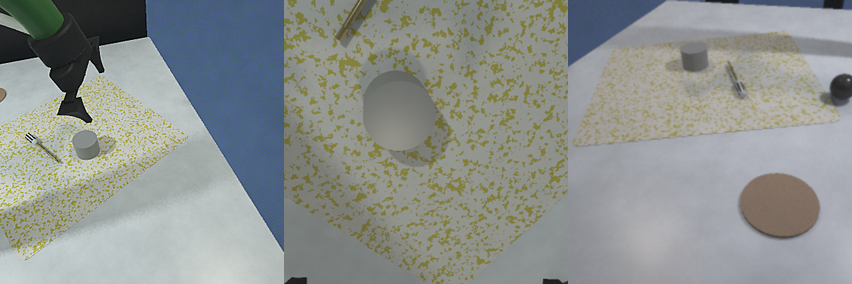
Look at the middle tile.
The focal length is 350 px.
<question>Can you see whether the spot at pixel 530,114 or the cylinder at 397,110 is farther from the camera?
(a) the spot at pixel 530,114
(b) the cylinder at 397,110</question>
<answer>a</answer>
<question>What is the depth value of the spot at pixel 327,96?
(a) 15.3 centimetres
(b) 27.0 centimetres
(c) 4.9 centimetres
(d) 8.6 centimetres</question>
<answer>b</answer>
<question>I'd like to know the distance between the spot at pixel 318,235 and the cylinder at 397,110.
(a) 6.1 centimetres
(b) 9.6 centimetres
(c) 15.2 centimetres</question>
<answer>c</answer>
